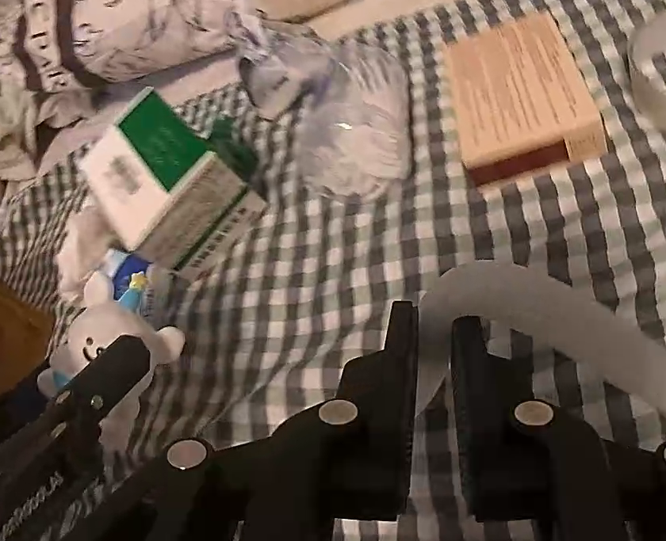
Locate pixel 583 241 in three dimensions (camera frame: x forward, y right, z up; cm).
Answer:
(20.4, 11.4, 1.1)

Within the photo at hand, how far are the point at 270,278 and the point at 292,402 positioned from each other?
3.46 inches

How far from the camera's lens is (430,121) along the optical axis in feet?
0.964

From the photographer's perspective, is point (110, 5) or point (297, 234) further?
point (110, 5)

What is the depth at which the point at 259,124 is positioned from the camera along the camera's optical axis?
0.391 meters

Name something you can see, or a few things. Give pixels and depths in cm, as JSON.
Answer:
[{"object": "tan box", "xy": [524, 96], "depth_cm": 22.7}, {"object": "white flexible strip", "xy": [560, 318], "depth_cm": 12.1}]

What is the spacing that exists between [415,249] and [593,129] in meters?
0.109

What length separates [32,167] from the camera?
0.681m

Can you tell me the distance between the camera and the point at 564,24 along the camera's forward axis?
0.271 metres

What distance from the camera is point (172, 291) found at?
1.077 ft

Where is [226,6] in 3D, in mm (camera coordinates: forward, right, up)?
(437, -119, 257)

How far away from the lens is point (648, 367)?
129 millimetres

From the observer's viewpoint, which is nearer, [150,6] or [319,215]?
[319,215]

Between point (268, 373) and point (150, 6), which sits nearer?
point (268, 373)

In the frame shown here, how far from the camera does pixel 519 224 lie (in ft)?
0.751

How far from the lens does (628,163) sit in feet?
0.684

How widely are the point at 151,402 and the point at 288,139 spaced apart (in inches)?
8.32

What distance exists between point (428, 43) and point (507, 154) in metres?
0.166
